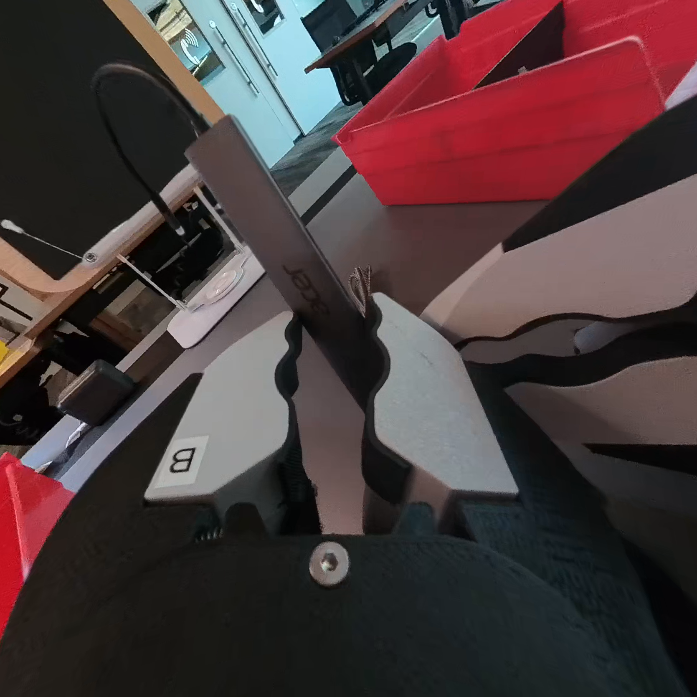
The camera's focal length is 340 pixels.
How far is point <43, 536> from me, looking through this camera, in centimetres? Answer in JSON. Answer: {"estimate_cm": 19.6}
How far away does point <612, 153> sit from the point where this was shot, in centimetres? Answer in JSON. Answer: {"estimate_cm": 7.3}
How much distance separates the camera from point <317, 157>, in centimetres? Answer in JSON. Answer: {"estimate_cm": 362.4}
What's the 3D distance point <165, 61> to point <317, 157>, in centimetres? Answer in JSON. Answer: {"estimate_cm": 367.8}
